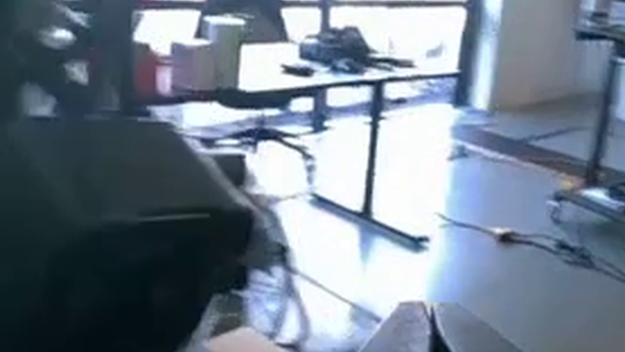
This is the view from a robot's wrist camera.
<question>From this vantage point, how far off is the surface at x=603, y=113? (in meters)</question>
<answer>3.97</answer>
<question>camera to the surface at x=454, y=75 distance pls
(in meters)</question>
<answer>5.68</answer>
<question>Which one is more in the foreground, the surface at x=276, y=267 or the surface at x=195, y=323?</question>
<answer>surface at x=195, y=323</answer>
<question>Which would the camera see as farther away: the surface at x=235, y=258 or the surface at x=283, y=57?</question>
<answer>surface at x=283, y=57</answer>
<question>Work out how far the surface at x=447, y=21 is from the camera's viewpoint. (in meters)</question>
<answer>5.52</answer>
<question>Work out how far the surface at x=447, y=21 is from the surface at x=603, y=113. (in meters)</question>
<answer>1.84</answer>
